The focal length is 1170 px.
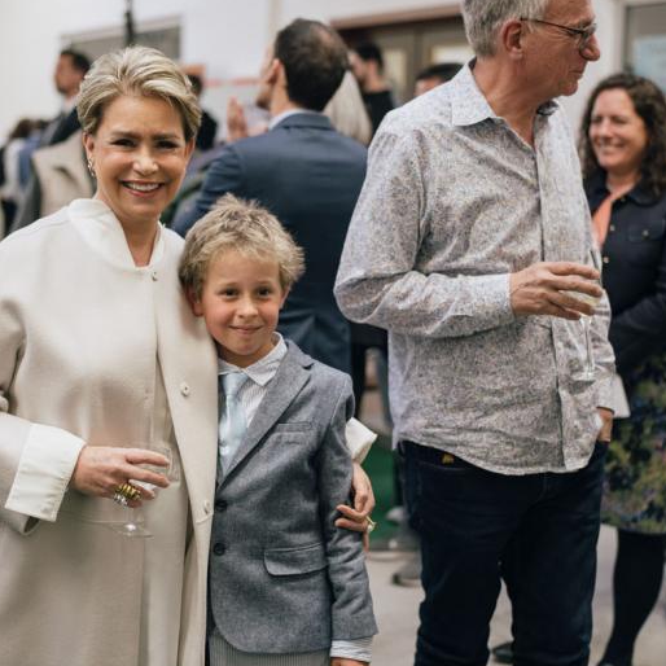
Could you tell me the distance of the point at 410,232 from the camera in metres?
1.98

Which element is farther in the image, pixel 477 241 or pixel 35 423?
pixel 477 241

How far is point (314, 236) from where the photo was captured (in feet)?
8.91

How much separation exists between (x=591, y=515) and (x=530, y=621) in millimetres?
220

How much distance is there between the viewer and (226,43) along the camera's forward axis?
9193mm

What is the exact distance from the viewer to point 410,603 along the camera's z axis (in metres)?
3.70

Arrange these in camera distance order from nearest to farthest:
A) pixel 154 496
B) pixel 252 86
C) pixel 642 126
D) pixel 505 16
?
pixel 154 496 → pixel 505 16 → pixel 642 126 → pixel 252 86

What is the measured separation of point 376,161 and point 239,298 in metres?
0.45

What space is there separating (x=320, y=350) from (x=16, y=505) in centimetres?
128

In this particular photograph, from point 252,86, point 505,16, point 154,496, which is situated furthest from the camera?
point 252,86

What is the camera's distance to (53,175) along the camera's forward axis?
13.0 feet

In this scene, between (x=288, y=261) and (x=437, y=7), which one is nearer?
(x=288, y=261)

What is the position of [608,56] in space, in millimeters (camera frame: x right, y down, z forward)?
(1443, -1451, 6173)

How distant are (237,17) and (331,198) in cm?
672

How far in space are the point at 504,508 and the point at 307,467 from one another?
430mm

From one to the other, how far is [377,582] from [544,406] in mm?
1991

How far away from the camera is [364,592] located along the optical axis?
1767mm

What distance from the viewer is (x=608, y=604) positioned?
3.81 m

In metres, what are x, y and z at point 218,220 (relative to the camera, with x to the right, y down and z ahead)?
(-0.17, -0.17, 1.74)

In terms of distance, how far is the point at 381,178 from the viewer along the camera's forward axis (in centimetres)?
199

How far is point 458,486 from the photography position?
6.61 feet

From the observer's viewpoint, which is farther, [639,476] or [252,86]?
[252,86]

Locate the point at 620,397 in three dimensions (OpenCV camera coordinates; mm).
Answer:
(655, 146, 2698)
